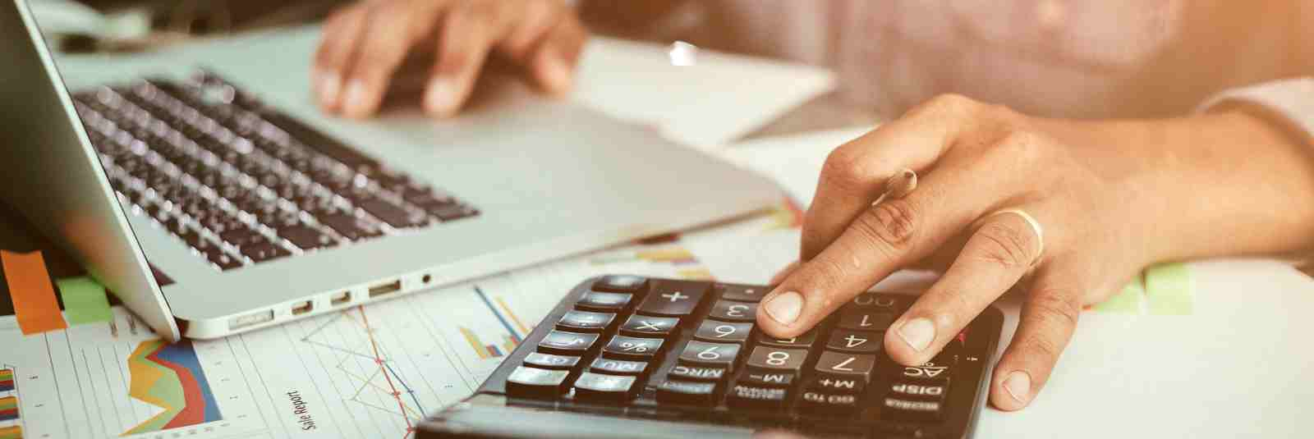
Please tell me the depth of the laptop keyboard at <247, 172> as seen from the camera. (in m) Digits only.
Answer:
0.747
